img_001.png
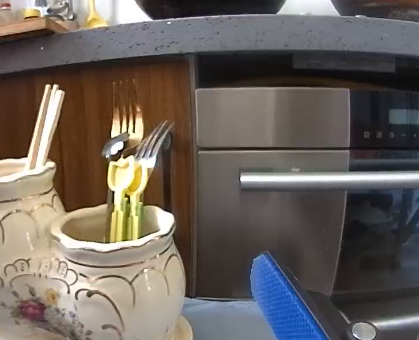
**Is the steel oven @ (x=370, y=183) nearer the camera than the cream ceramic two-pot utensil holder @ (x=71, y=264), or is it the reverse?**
The cream ceramic two-pot utensil holder.

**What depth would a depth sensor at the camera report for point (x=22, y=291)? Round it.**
20 centimetres.

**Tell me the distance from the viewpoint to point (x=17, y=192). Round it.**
20 centimetres.

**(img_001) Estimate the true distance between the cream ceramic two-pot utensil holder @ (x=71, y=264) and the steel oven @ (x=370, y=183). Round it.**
35 centimetres.

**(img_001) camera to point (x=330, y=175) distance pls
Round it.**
41 centimetres.

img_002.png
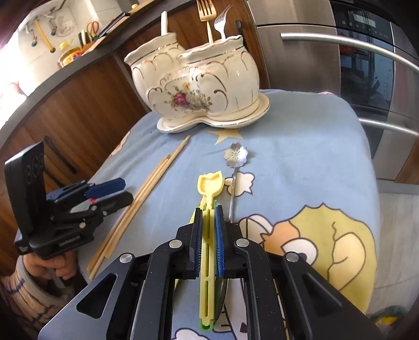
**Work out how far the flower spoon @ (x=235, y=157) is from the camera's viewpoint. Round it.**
17 centimetres.

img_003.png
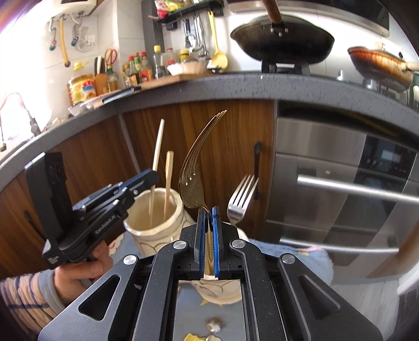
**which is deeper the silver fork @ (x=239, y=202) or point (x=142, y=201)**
Point (x=142, y=201).

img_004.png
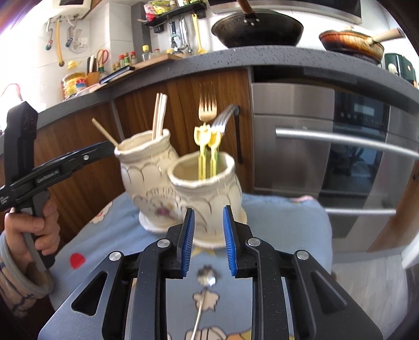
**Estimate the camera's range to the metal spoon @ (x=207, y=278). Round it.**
17 centimetres.

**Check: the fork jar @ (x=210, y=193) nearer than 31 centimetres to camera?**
Yep.

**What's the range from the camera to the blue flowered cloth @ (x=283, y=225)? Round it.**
23 centimetres.

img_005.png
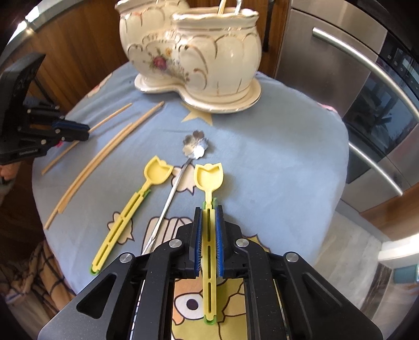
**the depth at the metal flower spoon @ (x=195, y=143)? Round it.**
16 centimetres.

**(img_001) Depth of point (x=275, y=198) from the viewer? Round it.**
46 centimetres.

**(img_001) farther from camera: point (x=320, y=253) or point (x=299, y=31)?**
Point (x=320, y=253).

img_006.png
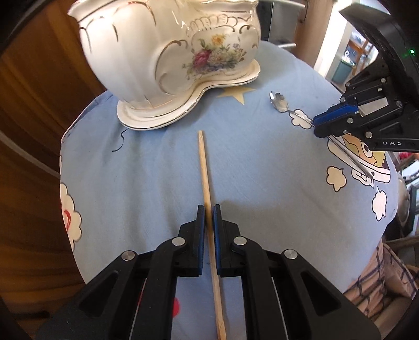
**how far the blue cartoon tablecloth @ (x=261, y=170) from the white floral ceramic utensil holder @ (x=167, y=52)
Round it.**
12 centimetres.

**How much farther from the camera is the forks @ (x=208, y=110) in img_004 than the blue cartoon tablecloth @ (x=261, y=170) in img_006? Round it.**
9 centimetres.

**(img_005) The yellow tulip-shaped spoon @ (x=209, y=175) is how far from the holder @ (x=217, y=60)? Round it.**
10 centimetres.

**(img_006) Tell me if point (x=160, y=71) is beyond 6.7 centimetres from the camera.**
Yep.

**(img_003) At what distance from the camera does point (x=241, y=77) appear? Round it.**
24 centimetres.

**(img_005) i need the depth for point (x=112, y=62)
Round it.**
37 centimetres.

